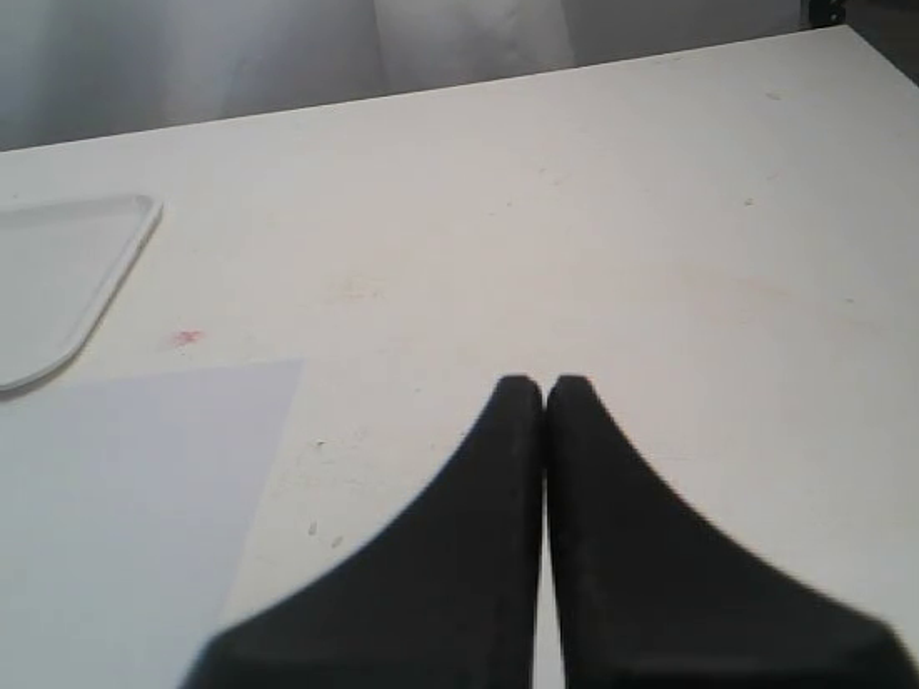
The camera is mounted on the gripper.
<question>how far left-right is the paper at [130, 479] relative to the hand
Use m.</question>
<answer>left: 0.172 m</answer>
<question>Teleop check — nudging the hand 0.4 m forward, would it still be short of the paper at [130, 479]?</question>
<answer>no</answer>
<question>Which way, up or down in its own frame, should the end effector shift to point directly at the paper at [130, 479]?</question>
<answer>down</answer>
